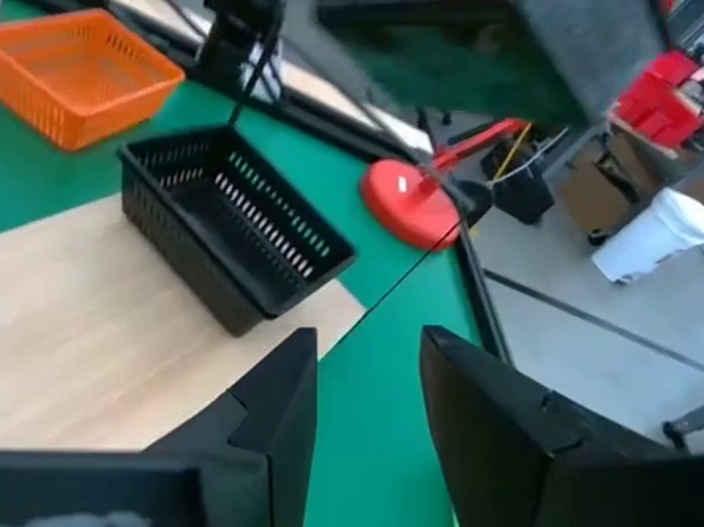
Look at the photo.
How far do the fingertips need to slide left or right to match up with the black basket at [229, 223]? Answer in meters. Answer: 0.086 to the left
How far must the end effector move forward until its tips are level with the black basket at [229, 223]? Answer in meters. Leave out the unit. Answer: 0.318
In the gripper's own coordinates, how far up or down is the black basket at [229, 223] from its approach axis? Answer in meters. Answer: 0.068 down
